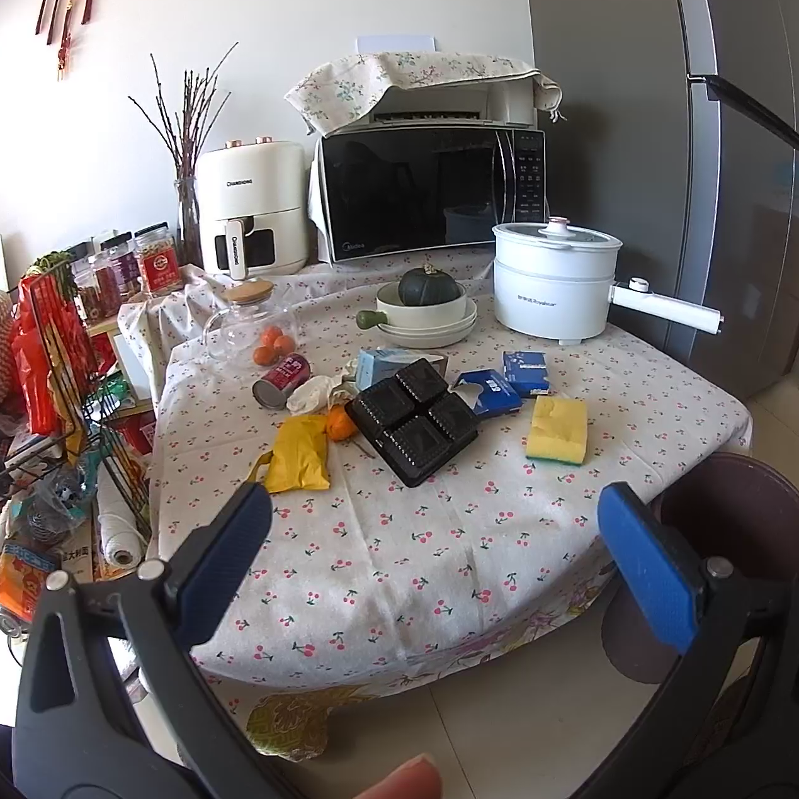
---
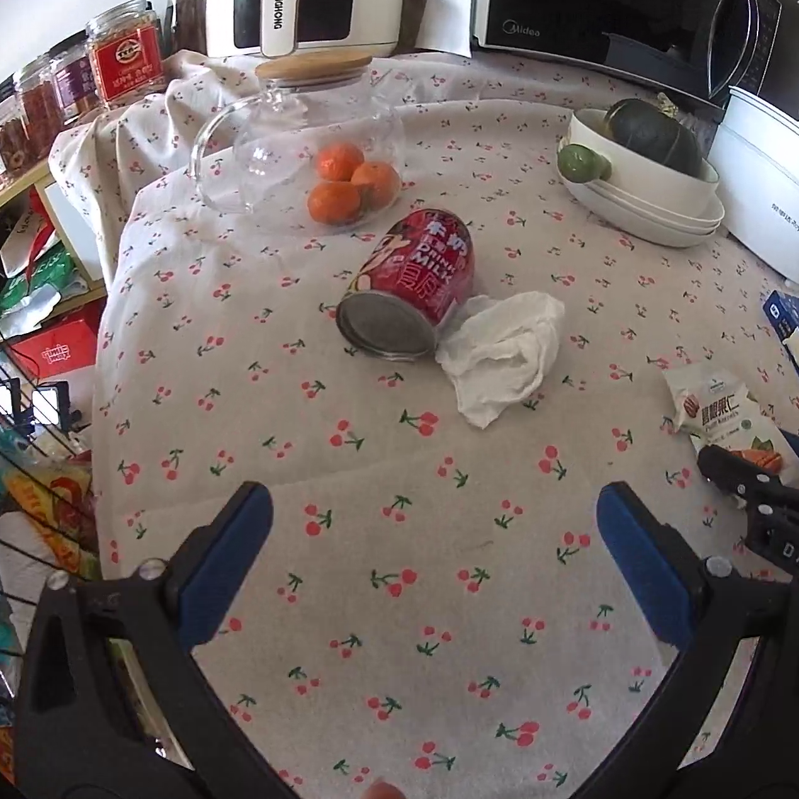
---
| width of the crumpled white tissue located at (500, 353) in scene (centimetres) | 5.2 |
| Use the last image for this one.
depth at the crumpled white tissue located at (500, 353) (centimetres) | 18.1 |
